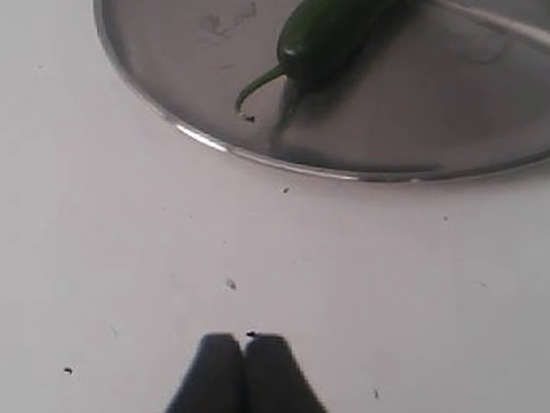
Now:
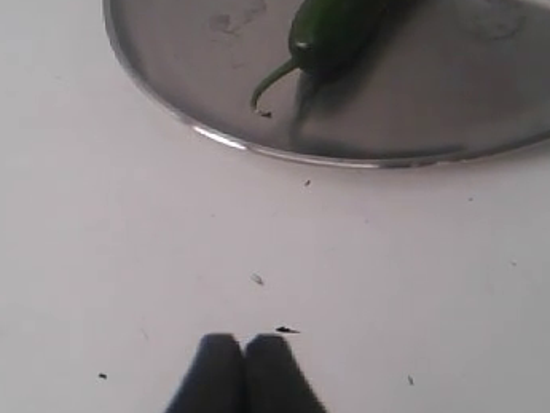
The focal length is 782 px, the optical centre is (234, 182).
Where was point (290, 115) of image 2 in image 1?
[273, 121]
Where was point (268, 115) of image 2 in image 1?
[251, 119]
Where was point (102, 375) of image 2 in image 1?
[68, 369]
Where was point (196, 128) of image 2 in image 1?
[179, 126]
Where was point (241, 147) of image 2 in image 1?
[222, 149]
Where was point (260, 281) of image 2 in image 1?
[233, 285]
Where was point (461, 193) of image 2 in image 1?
[437, 212]
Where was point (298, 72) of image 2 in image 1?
[284, 79]
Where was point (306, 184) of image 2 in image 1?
[285, 191]
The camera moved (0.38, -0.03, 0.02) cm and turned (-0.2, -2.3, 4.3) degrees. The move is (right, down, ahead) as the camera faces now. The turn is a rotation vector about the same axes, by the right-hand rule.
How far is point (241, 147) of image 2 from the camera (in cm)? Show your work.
Match in image 1: (222, 149)
Lens distortion: small
Corrected for the turn = (222, 149) rotated by (0.2, 2.3, -4.3) degrees = (251, 146)
Disparity in x = 251 − 241 = 10 px
Pixels from centre = 251 − 234 = 17 px
Depth = (focal length × move right − pixels from centre × move ahead) ÷ disparity = (782 × 0.38 − 17 × 0.02) ÷ 10 = (297.16 − 0.34) ÷ 10 = 296.82 ÷ 10 = 29.7 cm
